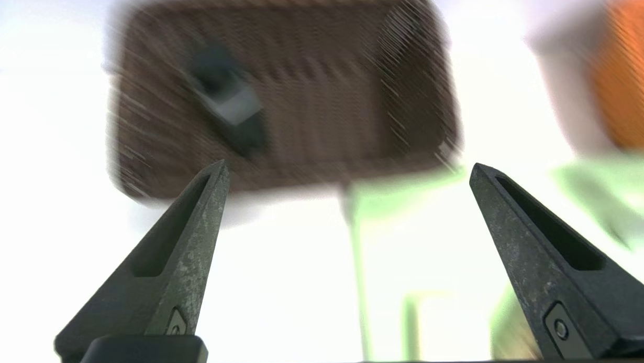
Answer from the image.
Taking depth into account, the point at (562,254) and the black pump bottle at (227,104) are 255 mm apart.
Looking through the camera, the black pump bottle at (227,104) is about 281 mm away.
From where the picture was taken, the point at (28,266) is about 345 mm away.
The point at (321,10) lies at roughly 348 mm from the camera.
